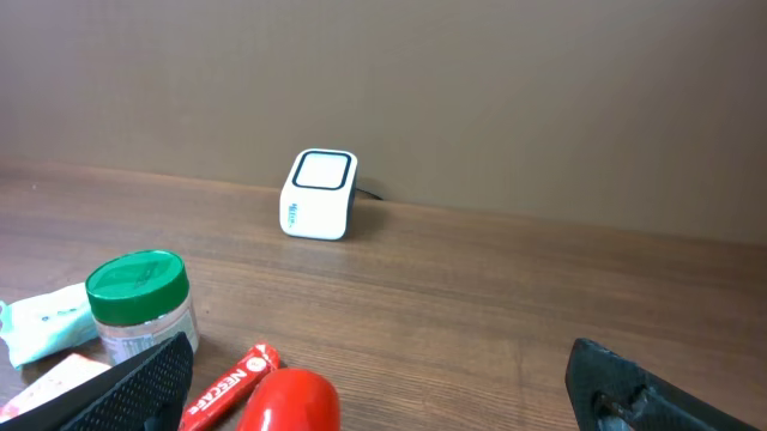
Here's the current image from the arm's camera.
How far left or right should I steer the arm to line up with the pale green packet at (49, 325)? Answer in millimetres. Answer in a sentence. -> Laterally, the pale green packet at (49, 325) lies away from the gripper tips by 269mm to the left.
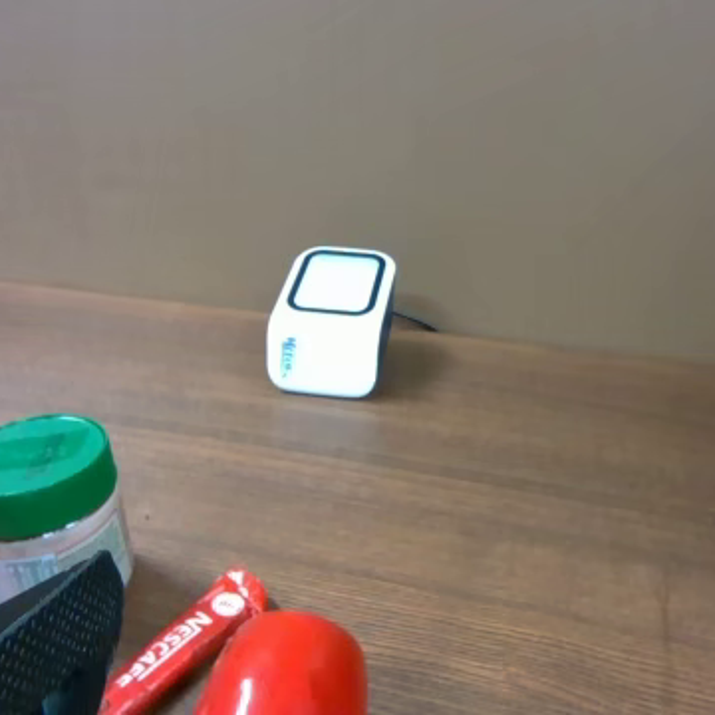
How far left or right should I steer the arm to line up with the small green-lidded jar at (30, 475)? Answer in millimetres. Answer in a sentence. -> Laterally, the small green-lidded jar at (30, 475) lies away from the gripper tips by 174mm to the left.
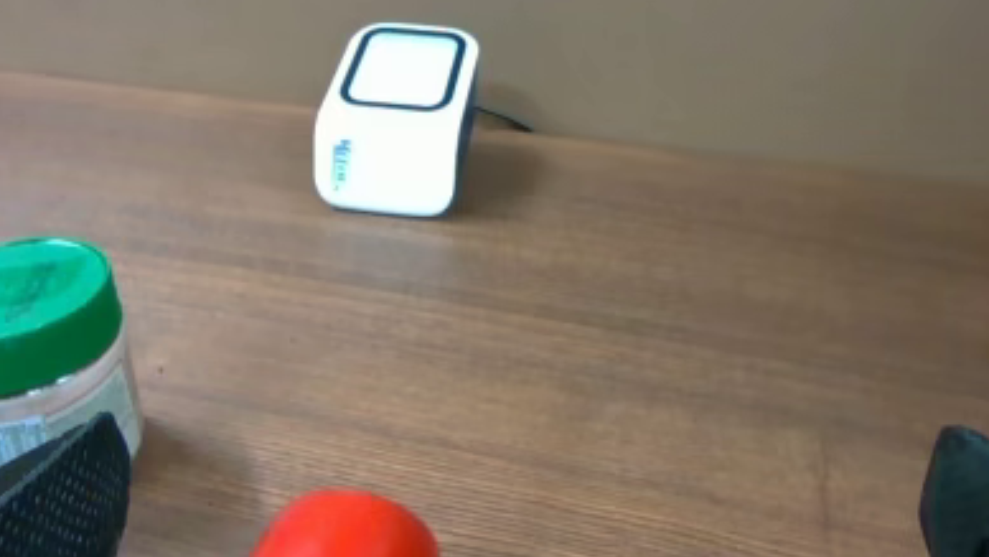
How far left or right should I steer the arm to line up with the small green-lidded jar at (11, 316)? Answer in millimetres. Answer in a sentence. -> Laterally, the small green-lidded jar at (11, 316) lies away from the gripper tips by 174mm to the left.
